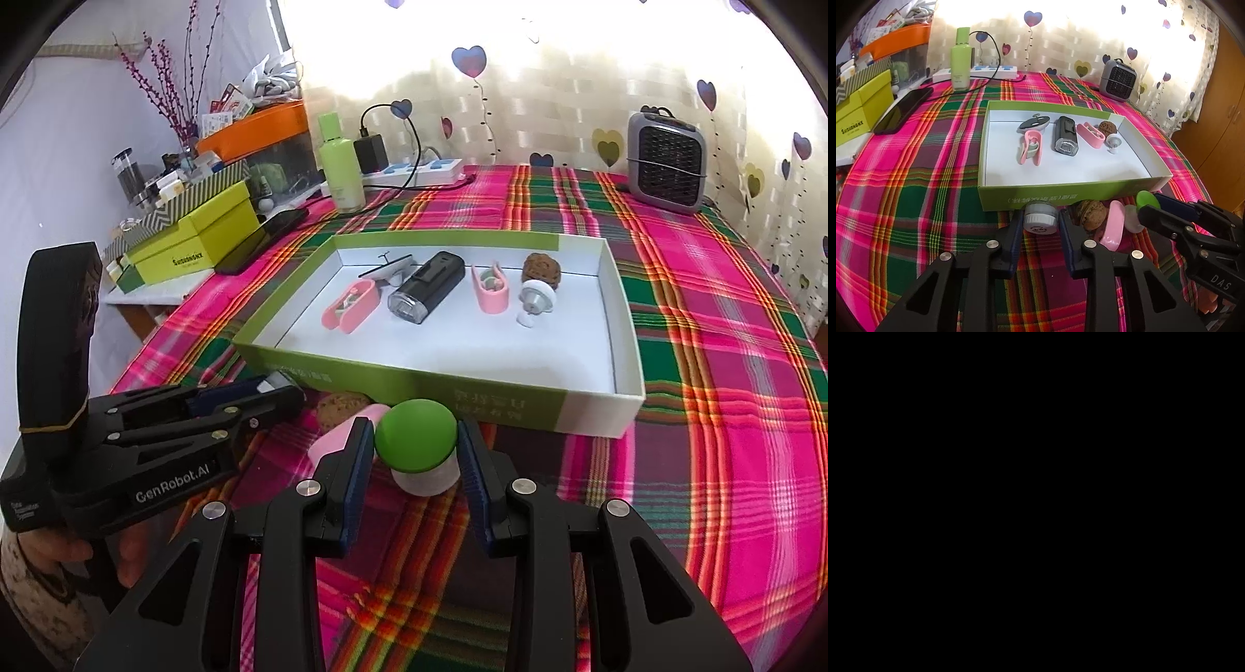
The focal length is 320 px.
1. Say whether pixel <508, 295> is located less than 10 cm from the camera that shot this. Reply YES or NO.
NO
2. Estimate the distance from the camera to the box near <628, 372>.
13.0 cm
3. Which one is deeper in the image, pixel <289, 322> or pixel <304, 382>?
pixel <289, 322>
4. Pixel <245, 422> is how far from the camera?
13.1 cm
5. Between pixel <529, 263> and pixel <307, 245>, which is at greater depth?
pixel <307, 245>
